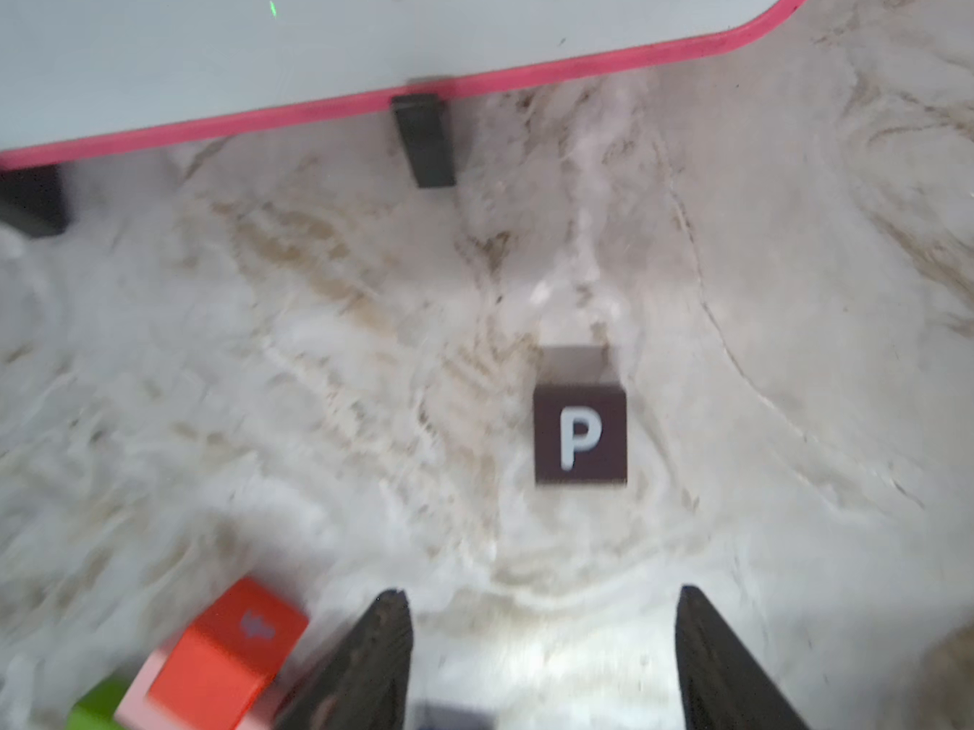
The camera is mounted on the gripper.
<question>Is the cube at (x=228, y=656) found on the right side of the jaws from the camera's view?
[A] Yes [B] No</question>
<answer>[B] No</answer>
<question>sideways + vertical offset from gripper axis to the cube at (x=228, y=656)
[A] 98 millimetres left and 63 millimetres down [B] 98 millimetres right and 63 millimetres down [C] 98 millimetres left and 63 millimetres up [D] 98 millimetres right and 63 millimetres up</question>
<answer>[A] 98 millimetres left and 63 millimetres down</answer>
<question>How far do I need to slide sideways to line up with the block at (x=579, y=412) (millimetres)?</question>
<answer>11 millimetres right</answer>
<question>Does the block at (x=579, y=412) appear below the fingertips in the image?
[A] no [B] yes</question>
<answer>[A] no</answer>
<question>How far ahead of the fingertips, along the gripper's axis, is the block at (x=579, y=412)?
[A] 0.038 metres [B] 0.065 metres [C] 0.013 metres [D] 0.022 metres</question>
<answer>[B] 0.065 metres</answer>
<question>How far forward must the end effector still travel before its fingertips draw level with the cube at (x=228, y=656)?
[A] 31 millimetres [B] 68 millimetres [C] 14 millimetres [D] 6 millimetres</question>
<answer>[A] 31 millimetres</answer>
